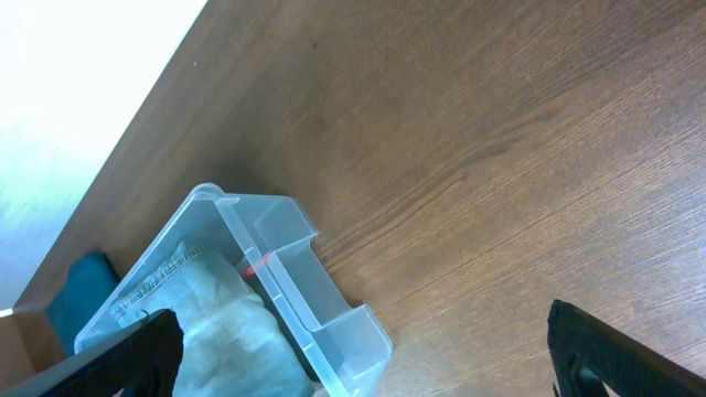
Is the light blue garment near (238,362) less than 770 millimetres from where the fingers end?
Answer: yep
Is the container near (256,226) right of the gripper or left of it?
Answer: left
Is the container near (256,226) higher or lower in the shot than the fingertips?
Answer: higher
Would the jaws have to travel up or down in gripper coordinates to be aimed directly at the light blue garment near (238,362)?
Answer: down
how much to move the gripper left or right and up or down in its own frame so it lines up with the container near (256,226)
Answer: left 97 millimetres; down 108 millimetres
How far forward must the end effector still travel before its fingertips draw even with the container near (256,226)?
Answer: 247 millimetres
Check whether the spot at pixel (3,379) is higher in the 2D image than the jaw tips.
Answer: nope
